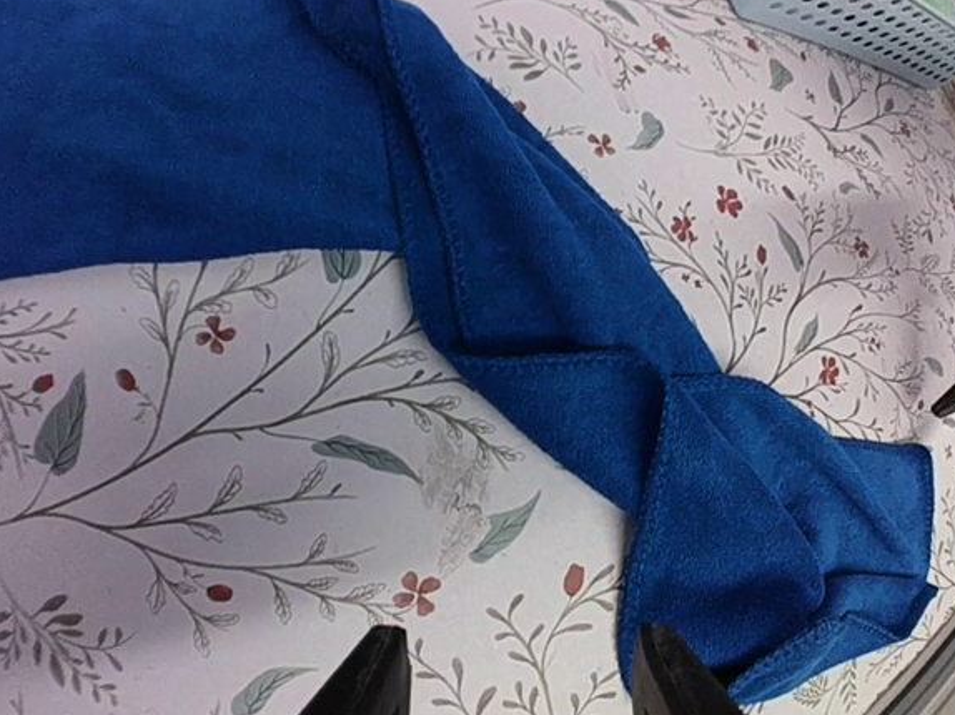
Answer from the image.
Q1. When the basket at 864,15 is dragged toward the photo's centre, which side of it trails, left or right?
A1. Right.

Q2. For someone behind the camera facing the same way, is the basket at 864,15 on their right-hand side?
A2. Yes.

Q3. Cropping away the half of the image with the part of the cloth at 190,115, which half would be kept, right or left?
A3. Right.

